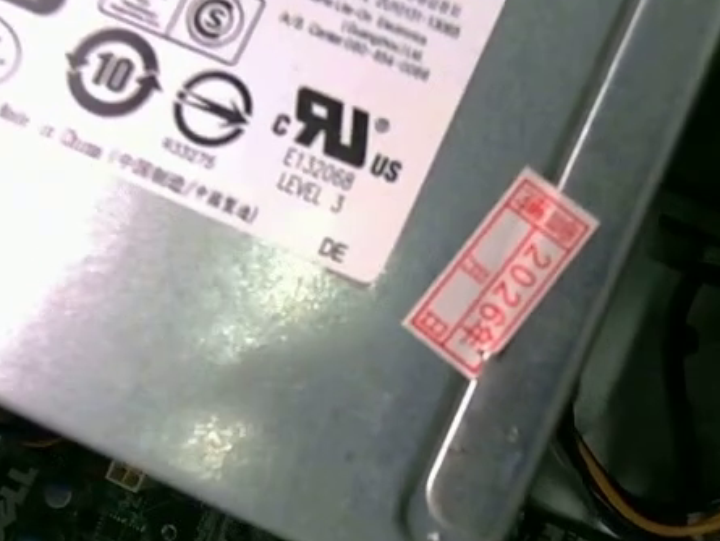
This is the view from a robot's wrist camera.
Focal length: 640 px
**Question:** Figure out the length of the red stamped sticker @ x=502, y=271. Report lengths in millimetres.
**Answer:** It's about 15 millimetres long.

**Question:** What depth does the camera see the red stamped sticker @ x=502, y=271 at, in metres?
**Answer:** I'd estimate 0.047 metres.

